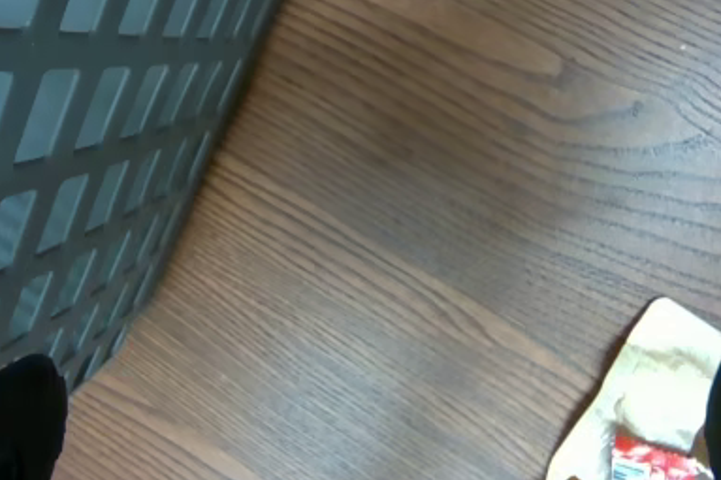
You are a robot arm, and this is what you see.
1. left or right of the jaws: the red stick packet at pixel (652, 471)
Right
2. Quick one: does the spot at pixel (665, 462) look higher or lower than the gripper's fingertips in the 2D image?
Lower
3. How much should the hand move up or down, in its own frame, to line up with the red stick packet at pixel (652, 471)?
Down: 186 millimeters
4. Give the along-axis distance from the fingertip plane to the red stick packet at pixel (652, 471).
About 131 millimeters
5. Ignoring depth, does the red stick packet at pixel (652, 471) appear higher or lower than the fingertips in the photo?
Lower
